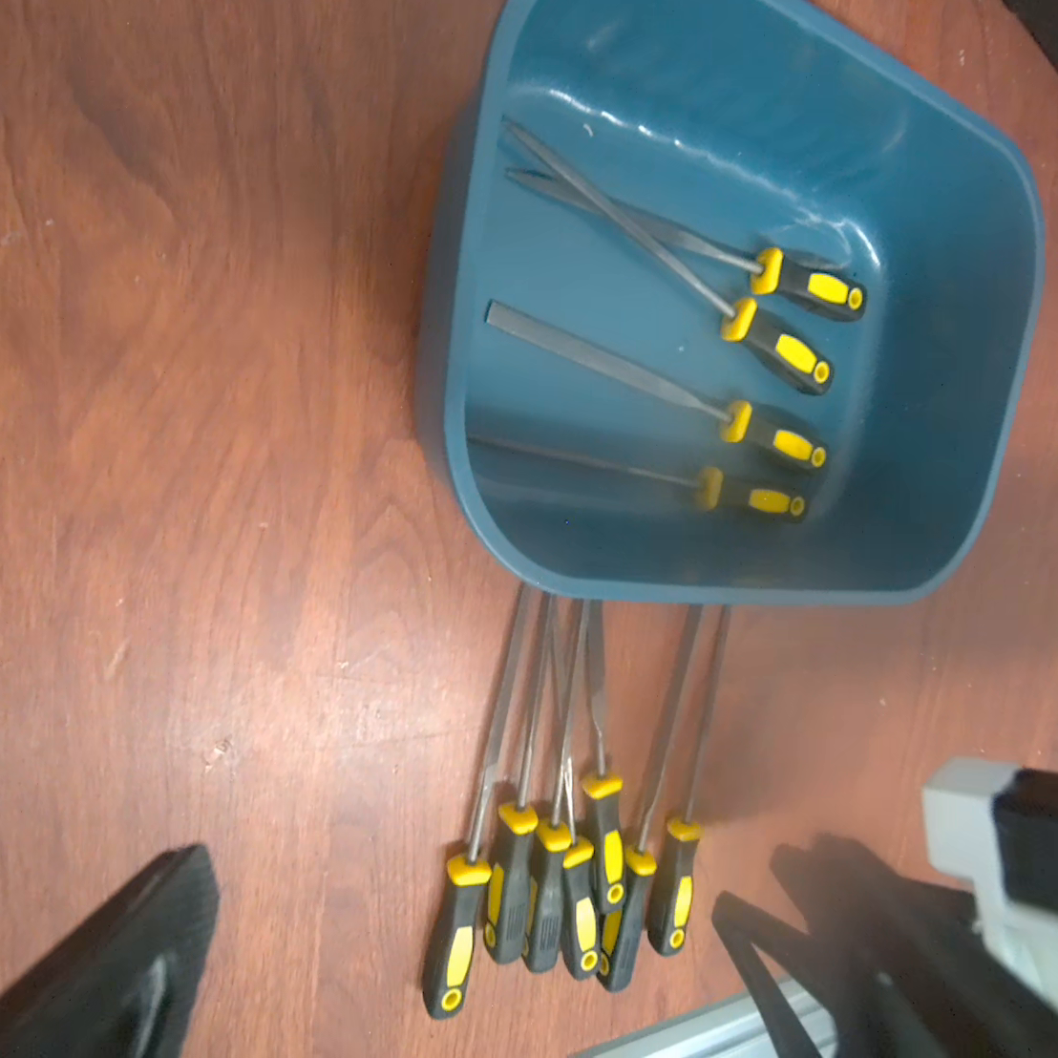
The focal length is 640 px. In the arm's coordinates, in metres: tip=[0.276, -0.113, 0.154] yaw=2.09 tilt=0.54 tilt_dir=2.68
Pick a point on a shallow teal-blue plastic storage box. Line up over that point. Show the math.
Shallow teal-blue plastic storage box: at (678, 73)
Spot straight below the gripper: (331, 581)
Offset right in the image: about 0.115 m
Offset up in the image: about 0.158 m
Image right, in the arm's axes = (cos(yaw), sin(yaw)) = (cos(2.09), sin(2.09)) = (-0.496, 0.868)
Image up, in the arm's axes = (-sin(yaw), cos(yaw)) = (-0.868, -0.496)
Move = offset right * image right + offset up * image up = 0.115 * (-0.496, 0.868) + 0.158 * (-0.868, -0.496) = (-0.194, 0.021) m
Target = tip + move = (0.276, -0.113) + (-0.194, 0.021) = (0.082, -0.092) m
Length of the move = sqrt((-0.194)^2 + 0.021^2) = 0.195 m
Lined up to begin with (within 0.02 m)? 0.195 >= 0.02, so no
